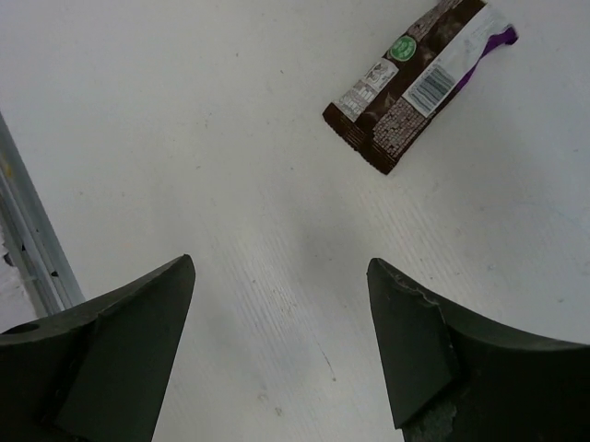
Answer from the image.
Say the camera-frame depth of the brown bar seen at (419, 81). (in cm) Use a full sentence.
In this image, the depth of the brown bar seen at (419, 81) is roughly 23.3cm.
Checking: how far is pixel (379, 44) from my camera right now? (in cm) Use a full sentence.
From where the picture was taken, pixel (379, 44) is about 25.2cm away.
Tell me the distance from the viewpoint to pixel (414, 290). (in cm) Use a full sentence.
The distance from the camera to pixel (414, 290) comes out to 10.5cm.
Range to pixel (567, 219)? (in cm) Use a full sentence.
As far as I can tell, pixel (567, 219) is 23.1cm from the camera.
